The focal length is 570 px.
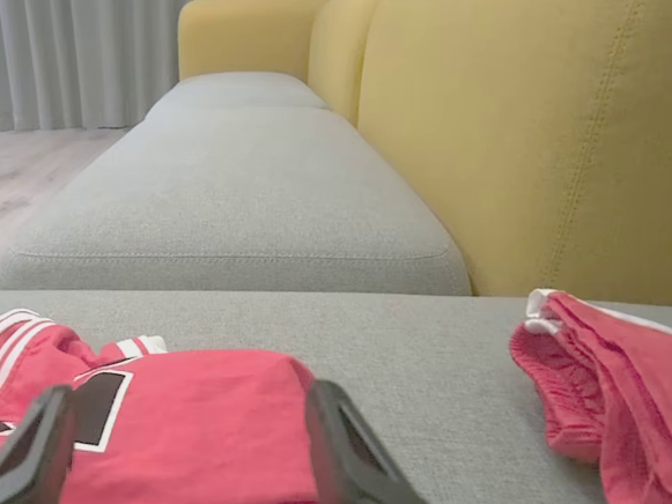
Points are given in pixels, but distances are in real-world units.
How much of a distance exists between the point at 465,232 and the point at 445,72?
28.8 centimetres

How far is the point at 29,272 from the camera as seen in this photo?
0.60m

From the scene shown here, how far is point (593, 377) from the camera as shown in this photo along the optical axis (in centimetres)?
29.1

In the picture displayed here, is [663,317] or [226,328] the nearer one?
[226,328]

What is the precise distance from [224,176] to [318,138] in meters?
0.37

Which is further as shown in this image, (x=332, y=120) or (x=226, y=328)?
(x=332, y=120)

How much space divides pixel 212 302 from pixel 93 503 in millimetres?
260

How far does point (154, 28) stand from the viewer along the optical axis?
139.12 inches

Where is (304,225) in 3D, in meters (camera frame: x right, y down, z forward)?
(-0.037, -0.029, 0.681)

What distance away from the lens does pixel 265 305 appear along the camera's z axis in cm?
41.4

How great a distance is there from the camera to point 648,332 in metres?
0.31

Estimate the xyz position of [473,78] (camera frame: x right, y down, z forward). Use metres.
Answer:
(0.162, -0.212, 0.825)

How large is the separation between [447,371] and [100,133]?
357.6 cm

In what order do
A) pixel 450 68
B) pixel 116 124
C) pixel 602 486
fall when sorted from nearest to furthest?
1. pixel 602 486
2. pixel 450 68
3. pixel 116 124

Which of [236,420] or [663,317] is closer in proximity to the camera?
[236,420]

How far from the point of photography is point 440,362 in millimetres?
348

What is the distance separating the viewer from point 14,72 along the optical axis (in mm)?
3474

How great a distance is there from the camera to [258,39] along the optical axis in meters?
2.80

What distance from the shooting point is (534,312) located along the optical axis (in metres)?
0.34

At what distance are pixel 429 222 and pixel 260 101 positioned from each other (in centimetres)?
110.5

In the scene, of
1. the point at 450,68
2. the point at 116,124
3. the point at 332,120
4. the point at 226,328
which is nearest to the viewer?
the point at 226,328

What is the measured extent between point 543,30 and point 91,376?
0.60 metres

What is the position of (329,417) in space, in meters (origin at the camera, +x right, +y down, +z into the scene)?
(-0.001, 0.028, 0.096)
